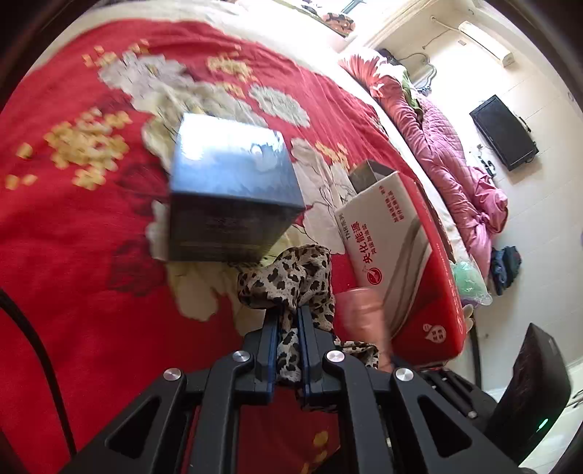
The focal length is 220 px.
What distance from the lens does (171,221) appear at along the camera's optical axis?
0.342 feet

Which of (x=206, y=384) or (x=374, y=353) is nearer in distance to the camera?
(x=206, y=384)

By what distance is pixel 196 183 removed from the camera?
9.6cm

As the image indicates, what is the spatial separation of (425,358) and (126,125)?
343mm

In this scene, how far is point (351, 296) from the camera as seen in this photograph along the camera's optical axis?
6.74 inches

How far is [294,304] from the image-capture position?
4.43 inches

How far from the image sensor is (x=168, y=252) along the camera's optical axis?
5.17 inches

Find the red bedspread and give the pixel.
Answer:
(91, 255)

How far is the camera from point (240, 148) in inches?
4.75

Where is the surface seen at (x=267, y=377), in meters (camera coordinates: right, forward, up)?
(-0.008, 0.072, -0.044)

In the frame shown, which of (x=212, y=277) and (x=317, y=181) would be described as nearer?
(x=212, y=277)

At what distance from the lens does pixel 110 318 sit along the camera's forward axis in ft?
0.314

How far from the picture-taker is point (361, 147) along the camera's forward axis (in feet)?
1.224

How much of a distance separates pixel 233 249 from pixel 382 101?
3.406 feet

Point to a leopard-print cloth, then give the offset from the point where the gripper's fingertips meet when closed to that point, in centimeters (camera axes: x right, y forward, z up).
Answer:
(288,277), offset (0.0, -1.5, 2.3)

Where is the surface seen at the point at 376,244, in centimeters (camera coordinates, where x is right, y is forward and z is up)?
(8.0, 19.5, 1.0)

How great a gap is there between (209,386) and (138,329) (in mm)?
77

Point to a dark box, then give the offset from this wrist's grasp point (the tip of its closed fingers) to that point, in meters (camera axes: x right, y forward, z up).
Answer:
(233, 190), offset (-0.027, -0.025, 0.067)

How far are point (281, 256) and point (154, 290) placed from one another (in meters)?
0.083

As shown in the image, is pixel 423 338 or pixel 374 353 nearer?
pixel 374 353

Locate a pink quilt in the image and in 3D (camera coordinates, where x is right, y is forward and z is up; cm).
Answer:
[448,146], at (70.9, 72.2, 48.5)
